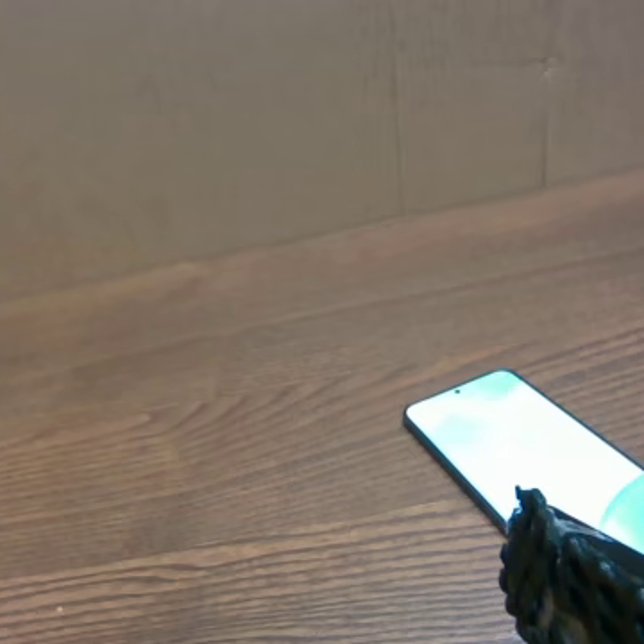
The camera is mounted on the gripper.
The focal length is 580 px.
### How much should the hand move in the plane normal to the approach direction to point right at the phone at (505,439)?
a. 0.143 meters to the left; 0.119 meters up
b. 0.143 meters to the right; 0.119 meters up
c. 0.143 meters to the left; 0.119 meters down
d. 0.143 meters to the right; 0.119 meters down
d. 0.143 meters to the right; 0.119 meters down

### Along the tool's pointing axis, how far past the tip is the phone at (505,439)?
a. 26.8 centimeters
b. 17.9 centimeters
b. 17.9 centimeters

